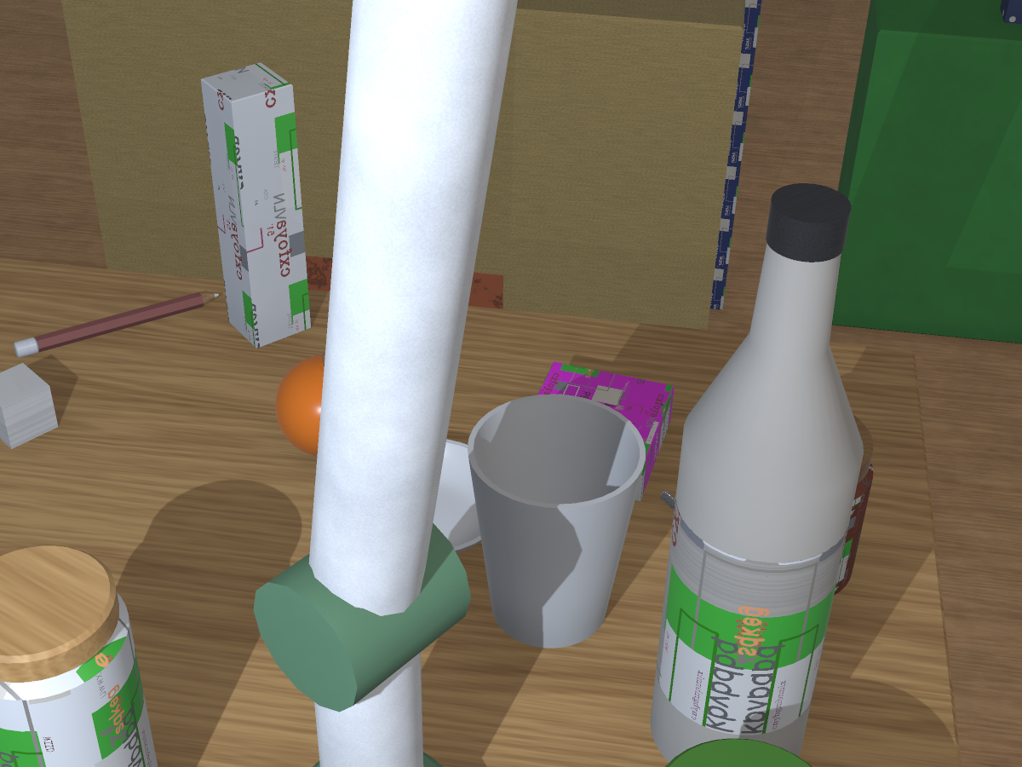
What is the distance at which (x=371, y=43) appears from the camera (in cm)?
39.6

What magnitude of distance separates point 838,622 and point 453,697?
0.701 feet

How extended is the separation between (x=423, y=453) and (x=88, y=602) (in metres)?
0.181

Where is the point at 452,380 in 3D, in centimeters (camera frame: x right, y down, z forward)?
(-1.9, -0.1, 48.9)

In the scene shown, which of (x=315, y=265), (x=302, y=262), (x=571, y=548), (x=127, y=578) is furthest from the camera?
(x=315, y=265)

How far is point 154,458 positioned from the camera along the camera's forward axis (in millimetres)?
899

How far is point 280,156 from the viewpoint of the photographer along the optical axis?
0.924 meters

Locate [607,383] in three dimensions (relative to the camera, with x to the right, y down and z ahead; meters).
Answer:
(0.060, 0.000, 0.921)

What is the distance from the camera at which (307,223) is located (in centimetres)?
209.8

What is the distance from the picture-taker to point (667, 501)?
2.852 ft

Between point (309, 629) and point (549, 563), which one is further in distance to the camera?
point (549, 563)

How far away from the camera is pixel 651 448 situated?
87.8 cm

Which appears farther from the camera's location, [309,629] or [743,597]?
[743,597]

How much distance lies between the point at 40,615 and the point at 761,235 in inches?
86.75

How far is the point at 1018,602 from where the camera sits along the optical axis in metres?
1.945

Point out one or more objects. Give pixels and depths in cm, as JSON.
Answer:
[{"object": "pencil", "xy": [111, 324], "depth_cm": 99.8}, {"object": "bottle", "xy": [762, 504], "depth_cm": 60.3}]

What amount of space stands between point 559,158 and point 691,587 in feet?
4.527

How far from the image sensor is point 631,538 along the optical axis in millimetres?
851
